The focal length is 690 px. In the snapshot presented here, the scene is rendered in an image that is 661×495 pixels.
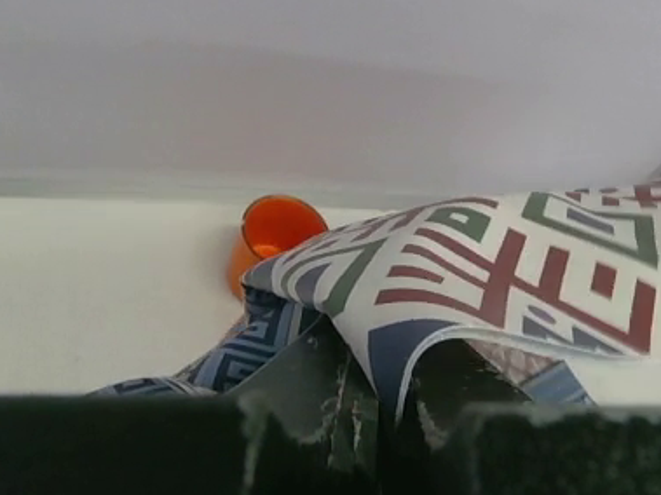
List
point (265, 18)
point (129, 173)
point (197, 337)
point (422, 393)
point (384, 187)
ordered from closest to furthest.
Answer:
point (422, 393), point (265, 18), point (197, 337), point (129, 173), point (384, 187)

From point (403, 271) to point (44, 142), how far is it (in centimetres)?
63.7

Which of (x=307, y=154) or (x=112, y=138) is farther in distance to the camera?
(x=307, y=154)

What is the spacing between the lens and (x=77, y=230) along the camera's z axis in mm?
696

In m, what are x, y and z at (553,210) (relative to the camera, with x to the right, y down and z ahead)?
(0.049, -0.008, 0.147)

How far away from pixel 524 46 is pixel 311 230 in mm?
297

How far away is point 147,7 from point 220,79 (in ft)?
0.338

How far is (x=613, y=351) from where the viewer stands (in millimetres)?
119

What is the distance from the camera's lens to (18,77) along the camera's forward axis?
2.003ft

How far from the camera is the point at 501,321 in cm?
11.6

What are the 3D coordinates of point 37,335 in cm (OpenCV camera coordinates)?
(-25.4, 7.6, 62.3)

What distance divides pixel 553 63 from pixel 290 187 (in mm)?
332

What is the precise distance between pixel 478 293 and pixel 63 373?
56.1 centimetres

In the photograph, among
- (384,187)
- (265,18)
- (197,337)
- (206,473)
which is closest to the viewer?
(206,473)

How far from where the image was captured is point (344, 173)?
0.817 meters

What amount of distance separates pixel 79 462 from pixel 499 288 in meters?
0.099

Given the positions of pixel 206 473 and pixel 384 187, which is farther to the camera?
pixel 384 187

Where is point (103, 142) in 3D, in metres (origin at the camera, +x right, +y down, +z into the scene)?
(-0.225, -0.106, 0.695)

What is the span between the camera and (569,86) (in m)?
0.766

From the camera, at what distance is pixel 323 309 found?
11.5cm

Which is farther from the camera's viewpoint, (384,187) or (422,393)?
(384,187)

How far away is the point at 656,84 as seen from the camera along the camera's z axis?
31.34 inches

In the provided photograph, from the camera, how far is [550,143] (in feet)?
2.795
